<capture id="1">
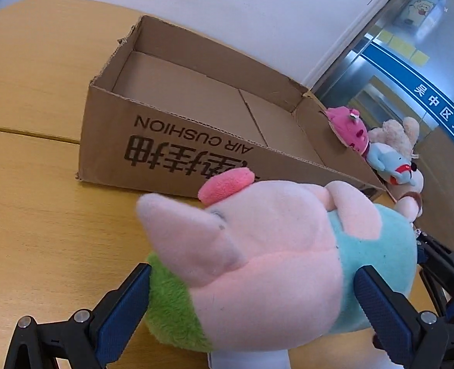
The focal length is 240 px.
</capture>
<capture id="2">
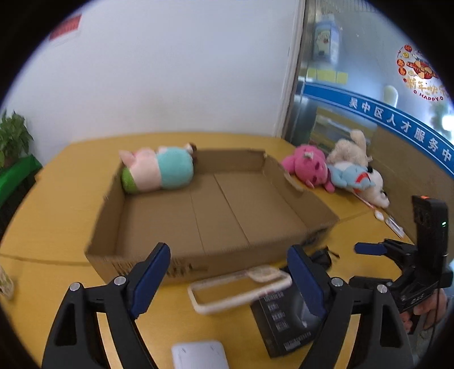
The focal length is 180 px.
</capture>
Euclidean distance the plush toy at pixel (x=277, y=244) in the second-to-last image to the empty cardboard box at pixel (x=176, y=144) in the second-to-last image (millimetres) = 120
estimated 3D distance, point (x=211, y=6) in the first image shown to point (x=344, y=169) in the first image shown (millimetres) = 801
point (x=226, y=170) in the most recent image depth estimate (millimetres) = 563
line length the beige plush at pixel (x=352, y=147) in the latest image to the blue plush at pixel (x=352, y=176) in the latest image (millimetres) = 148
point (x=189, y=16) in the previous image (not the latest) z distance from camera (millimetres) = 764
